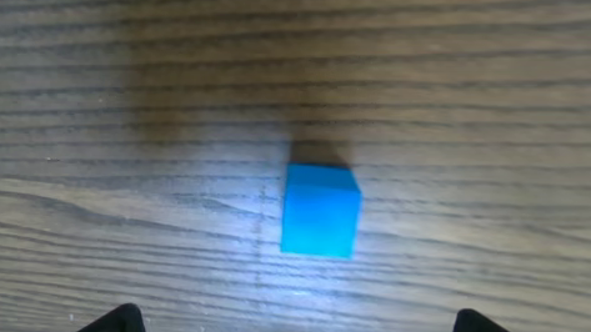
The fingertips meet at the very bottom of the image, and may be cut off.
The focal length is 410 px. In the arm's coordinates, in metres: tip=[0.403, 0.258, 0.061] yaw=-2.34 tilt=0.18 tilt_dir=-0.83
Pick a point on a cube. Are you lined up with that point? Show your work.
Cube: at (317, 209)
Going straight down, the gripper lands at: (296, 248)
Offset right in the picture ≈ 0.007 m
Offset up in the picture ≈ 0.015 m
Picture right, in the arm's axes = (cos(yaw), sin(yaw)) = (cos(-2.34), sin(-2.34)) = (-0.696, -0.718)
Picture up, in the arm's axes = (-sin(yaw), cos(yaw)) = (0.718, -0.696)
Move = offset right × picture right + offset up × picture up = 0.007 × (-0.696, -0.718) + 0.015 × (0.718, -0.696) = (0.006, -0.015) m
Target = tip + move = (0.403, 0.258) + (0.006, -0.015) = (0.409, 0.243) m
Length of the move = √(0.006² + (-0.015)²) = 0.016 m
Lined up (within 0.02 m)? 0.016 < 0.02, so yes
